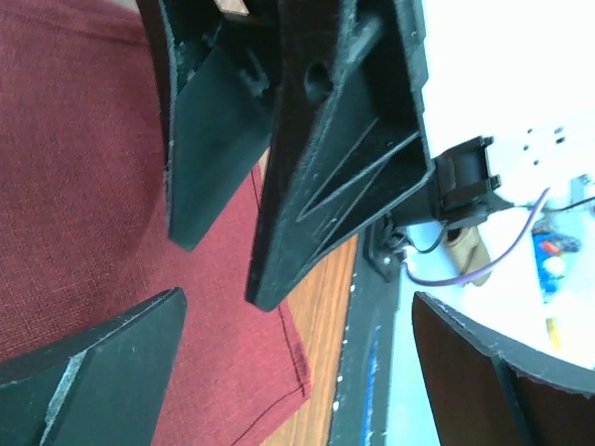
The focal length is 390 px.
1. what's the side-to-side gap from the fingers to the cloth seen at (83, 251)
3.6 in to the left.
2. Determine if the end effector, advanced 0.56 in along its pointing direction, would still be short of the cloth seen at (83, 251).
Yes.
